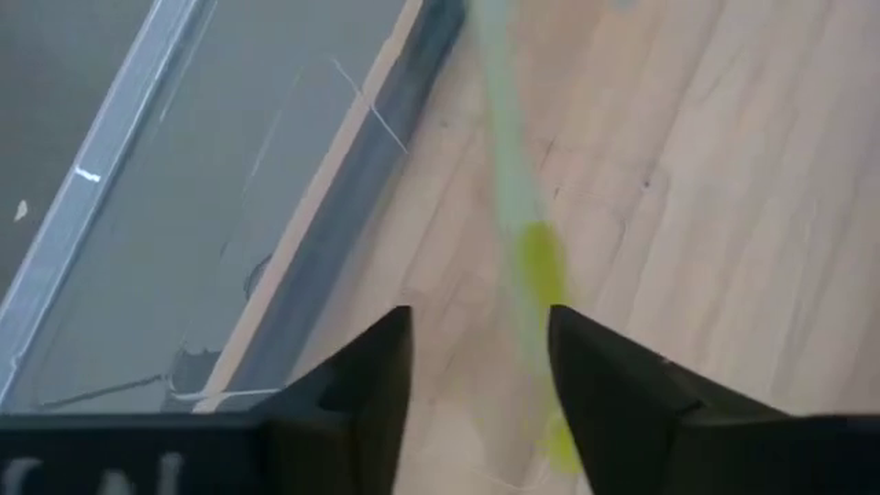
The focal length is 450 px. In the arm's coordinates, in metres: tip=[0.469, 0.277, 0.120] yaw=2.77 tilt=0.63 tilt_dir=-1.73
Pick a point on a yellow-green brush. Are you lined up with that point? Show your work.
Yellow-green brush: pixel (530, 239)
Where the gripper would land if lowered straight down: (501, 351)
Offset right in the image ~ 0.017 m
Offset up in the image ~ 0.055 m
Image right, in the arm's axes = (cos(yaw), sin(yaw)) = (cos(2.77), sin(2.77)) = (-0.932, 0.363)
Image up, in the arm's axes = (-sin(yaw), cos(yaw)) = (-0.363, -0.932)
Move = offset right * image right + offset up * image up = 0.017 * (-0.932, 0.363) + 0.055 * (-0.363, -0.932) = (-0.036, -0.045) m
Goal = tip + move = (0.469, 0.277) + (-0.036, -0.045) = (0.433, 0.232) m
Length of the move = sqrt((-0.036)**2 + (-0.045)**2) = 0.058 m
Lined up (within 0.02 m)? 0.058 >= 0.02, so no
